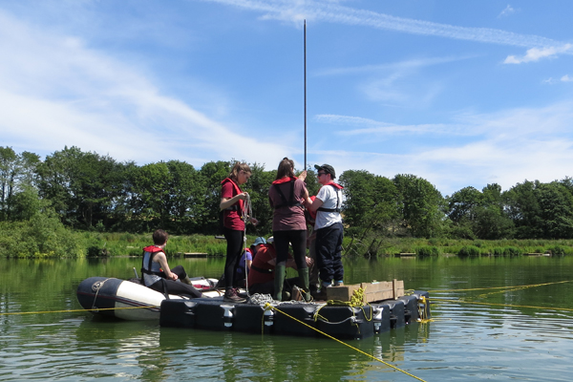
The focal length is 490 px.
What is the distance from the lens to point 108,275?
18.1 meters

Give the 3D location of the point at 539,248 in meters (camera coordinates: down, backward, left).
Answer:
(5.20, -44.47, -22.72)

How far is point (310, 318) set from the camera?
6.25m

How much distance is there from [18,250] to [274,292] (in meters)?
33.1

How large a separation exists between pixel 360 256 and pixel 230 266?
33548 mm

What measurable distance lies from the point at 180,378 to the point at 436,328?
4142 mm

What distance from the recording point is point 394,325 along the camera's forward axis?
6887 millimetres

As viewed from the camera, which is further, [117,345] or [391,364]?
[117,345]

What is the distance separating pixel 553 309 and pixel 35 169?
6956 centimetres

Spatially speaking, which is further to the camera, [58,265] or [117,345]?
[58,265]

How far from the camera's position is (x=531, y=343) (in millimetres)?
6145

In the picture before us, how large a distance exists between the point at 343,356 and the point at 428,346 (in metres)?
1.22

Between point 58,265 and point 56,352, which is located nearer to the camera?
point 56,352

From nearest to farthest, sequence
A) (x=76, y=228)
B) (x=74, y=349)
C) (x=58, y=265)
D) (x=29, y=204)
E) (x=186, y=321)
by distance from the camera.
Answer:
(x=74, y=349), (x=186, y=321), (x=58, y=265), (x=29, y=204), (x=76, y=228)

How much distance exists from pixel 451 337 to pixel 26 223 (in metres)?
37.8

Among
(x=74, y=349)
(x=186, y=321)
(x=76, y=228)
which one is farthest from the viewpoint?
(x=76, y=228)

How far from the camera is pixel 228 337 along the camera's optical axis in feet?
21.4

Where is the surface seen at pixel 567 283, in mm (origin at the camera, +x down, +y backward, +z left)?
(2782, -14922, -8489)

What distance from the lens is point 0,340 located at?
6434 mm

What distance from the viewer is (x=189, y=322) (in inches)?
285

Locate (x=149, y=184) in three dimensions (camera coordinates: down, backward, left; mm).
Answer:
(-873, -69500, 19265)

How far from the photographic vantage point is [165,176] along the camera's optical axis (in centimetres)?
7125

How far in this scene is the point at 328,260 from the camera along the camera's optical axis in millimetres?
6816
